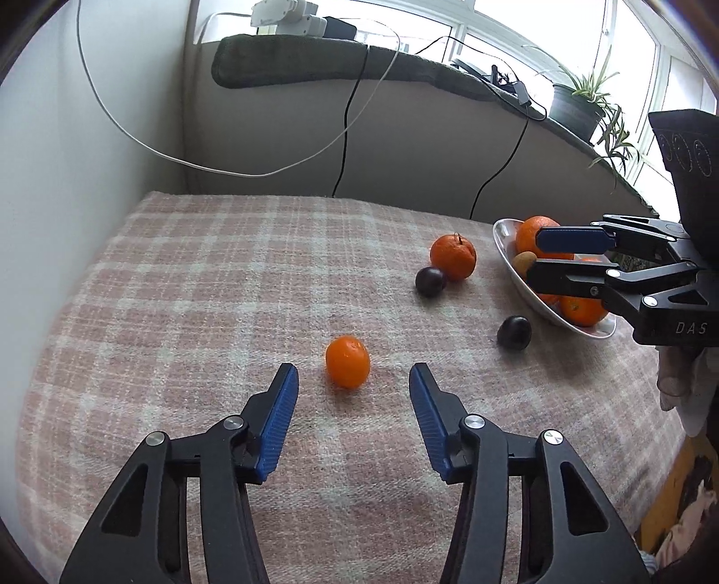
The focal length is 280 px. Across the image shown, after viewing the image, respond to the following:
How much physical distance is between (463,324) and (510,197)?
39.9cm

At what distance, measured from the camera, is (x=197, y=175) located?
1.216 feet

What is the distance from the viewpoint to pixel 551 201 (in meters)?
0.463

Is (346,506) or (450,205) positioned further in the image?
(450,205)

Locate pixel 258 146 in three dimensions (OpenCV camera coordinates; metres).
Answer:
(-0.143, -0.227, 0.351)

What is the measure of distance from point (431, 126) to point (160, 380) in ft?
1.461

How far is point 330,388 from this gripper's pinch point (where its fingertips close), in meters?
0.026

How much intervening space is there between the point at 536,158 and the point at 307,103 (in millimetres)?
421

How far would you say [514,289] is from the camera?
24.7cm

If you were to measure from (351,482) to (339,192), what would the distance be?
396 mm

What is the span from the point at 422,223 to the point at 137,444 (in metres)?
0.319

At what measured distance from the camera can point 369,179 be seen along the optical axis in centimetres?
40.4

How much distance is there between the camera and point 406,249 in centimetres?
25.2

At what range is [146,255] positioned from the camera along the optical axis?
184 mm

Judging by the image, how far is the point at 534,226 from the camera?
0.238m

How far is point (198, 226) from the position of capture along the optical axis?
0.727ft

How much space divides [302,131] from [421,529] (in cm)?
44.3

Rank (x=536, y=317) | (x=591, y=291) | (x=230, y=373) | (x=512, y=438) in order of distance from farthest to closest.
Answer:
1. (x=536, y=317)
2. (x=230, y=373)
3. (x=591, y=291)
4. (x=512, y=438)

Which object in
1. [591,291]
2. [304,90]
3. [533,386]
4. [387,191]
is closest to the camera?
[591,291]

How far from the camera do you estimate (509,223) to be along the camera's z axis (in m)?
0.278

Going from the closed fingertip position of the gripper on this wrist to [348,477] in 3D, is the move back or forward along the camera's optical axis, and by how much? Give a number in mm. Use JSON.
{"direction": "back", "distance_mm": 19}

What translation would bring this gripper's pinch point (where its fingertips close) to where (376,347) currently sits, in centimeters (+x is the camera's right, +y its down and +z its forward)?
(1.5, -0.4, 4.3)

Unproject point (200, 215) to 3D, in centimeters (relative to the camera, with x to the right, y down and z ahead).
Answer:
(-15.1, -8.2, 23.3)

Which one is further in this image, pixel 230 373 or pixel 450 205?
pixel 450 205

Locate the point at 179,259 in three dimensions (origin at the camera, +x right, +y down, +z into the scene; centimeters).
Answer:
(-14.1, -3.2, 19.0)

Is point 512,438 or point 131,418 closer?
point 512,438

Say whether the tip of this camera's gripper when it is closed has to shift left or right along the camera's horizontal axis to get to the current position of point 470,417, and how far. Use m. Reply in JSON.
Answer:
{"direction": "right", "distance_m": 0.037}
